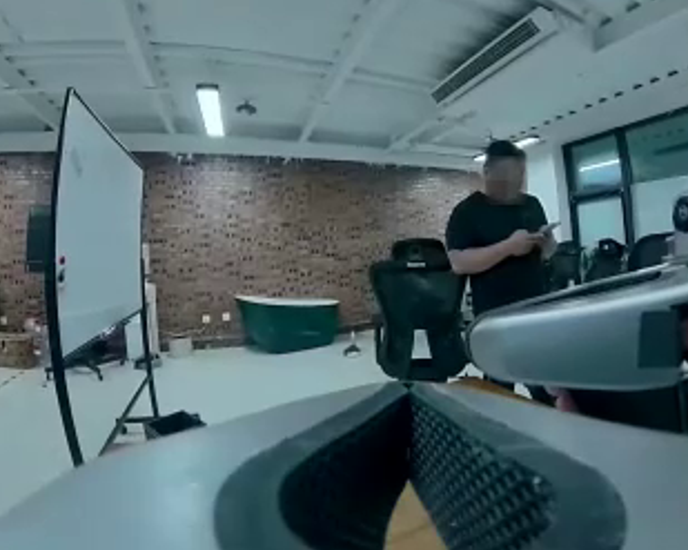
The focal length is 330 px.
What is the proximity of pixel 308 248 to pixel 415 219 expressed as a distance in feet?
5.694

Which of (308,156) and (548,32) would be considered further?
(308,156)

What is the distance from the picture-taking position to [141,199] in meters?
2.029

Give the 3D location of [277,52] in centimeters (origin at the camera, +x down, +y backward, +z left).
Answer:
(-197.7, -265.6, 66.9)

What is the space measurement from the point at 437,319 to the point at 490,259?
20.64 inches

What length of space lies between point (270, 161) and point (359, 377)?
305.9 centimetres

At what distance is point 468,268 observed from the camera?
1405 mm

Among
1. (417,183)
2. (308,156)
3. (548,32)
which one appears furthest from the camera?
(417,183)

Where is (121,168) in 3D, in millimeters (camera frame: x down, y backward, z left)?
(-517, -1589, 1180)

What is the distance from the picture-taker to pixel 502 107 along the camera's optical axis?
364.6 cm

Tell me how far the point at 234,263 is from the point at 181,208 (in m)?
0.983

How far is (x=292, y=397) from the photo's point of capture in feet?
9.024

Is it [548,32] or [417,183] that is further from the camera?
[417,183]

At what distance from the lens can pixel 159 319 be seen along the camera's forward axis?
4.104 meters

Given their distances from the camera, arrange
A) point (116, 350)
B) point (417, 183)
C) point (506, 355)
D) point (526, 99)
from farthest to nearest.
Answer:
point (417, 183) → point (116, 350) → point (526, 99) → point (506, 355)

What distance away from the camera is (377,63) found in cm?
283.6

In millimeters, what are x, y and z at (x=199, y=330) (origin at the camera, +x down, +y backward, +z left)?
(725, -4251, 1836)

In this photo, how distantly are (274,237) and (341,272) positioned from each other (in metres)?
1.041

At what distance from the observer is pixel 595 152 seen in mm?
3882

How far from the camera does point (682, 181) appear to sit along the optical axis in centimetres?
285.9

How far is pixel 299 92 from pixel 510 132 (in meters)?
3.314

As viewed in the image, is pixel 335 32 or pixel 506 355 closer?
pixel 506 355

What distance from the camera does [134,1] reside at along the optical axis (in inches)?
69.20
